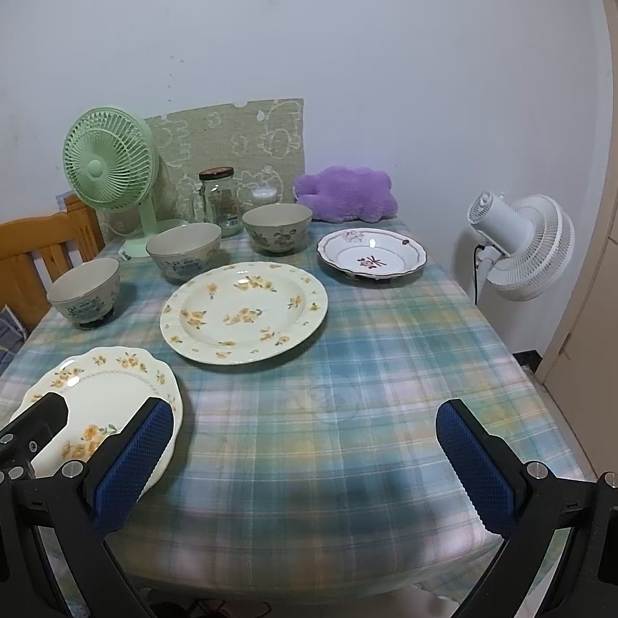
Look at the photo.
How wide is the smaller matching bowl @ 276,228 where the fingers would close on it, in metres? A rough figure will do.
0.10
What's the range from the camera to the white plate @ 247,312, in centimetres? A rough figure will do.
41
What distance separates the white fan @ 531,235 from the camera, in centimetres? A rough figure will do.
58
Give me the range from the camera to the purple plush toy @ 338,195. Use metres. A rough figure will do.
0.64
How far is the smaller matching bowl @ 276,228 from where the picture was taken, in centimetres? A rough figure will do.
48
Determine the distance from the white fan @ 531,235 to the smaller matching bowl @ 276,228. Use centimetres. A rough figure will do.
58
